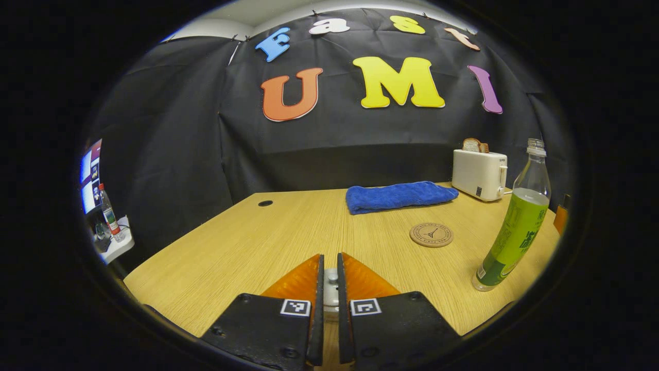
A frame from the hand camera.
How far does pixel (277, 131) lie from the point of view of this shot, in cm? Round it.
63
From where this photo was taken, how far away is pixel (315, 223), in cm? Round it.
36
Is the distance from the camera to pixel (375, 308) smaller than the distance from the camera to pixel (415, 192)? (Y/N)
Y
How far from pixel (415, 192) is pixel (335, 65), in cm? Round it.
66
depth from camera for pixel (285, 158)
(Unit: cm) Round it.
64
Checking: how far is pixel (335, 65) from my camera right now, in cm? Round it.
51
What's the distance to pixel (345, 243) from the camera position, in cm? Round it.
28
